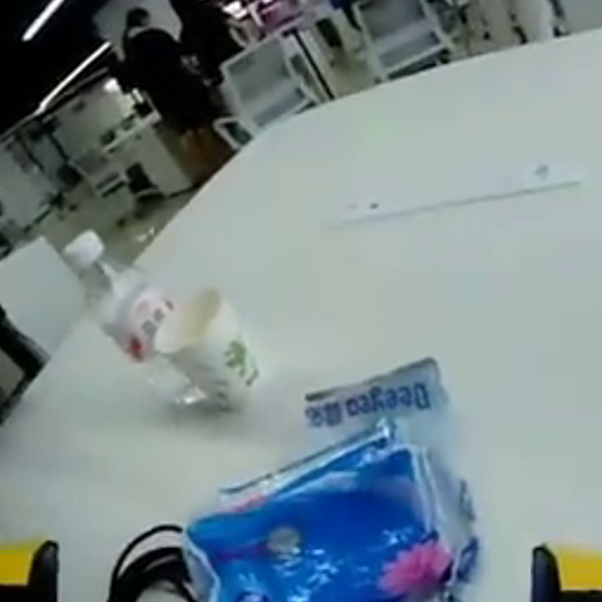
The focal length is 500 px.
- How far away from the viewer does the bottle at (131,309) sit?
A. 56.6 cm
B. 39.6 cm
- B.
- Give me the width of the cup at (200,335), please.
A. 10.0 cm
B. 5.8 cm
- B.
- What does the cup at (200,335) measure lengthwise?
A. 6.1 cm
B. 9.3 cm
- B.
